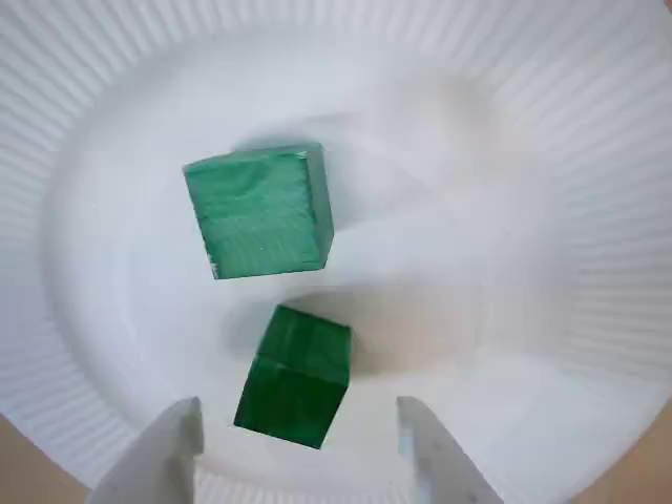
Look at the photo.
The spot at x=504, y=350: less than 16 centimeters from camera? Yes
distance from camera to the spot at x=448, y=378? Around 12.8 centimeters
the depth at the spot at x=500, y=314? Around 11.8 centimeters
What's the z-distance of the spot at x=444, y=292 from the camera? Around 11.7 centimeters
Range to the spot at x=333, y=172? Around 10.5 centimeters
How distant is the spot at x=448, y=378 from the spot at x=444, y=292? Around 3.3 centimeters
